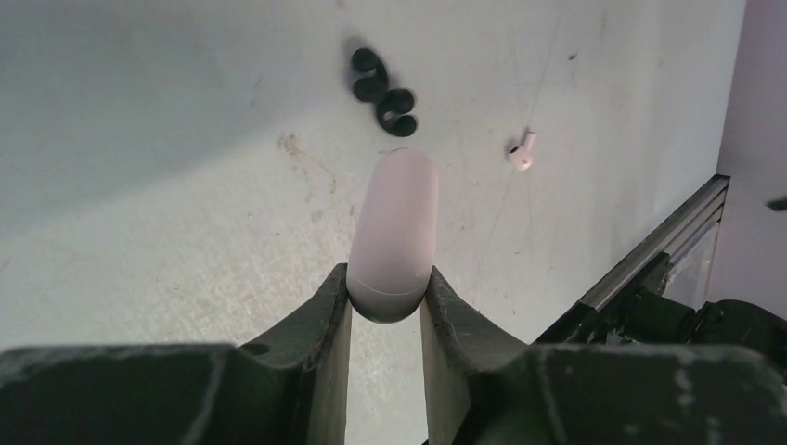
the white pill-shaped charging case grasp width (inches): 1
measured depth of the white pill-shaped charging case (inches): 5
